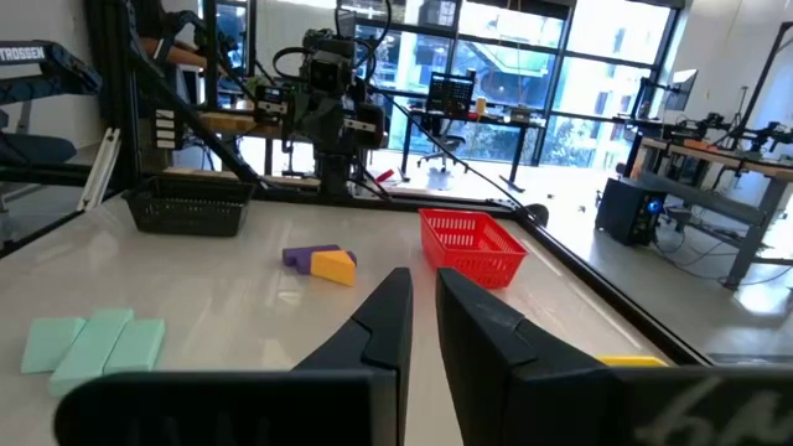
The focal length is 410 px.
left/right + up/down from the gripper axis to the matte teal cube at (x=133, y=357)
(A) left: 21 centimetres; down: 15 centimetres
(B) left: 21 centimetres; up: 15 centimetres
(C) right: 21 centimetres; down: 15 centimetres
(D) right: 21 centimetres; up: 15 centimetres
(A)
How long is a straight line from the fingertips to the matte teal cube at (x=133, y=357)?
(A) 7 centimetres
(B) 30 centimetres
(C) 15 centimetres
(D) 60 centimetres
(B)
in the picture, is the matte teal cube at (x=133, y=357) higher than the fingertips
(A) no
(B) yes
(A)
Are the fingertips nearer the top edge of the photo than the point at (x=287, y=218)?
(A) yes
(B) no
(B)
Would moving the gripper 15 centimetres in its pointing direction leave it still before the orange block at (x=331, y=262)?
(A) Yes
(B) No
(A)
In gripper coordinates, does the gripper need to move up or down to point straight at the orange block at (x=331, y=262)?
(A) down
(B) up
(A)
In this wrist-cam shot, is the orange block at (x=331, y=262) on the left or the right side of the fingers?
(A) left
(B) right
(A)
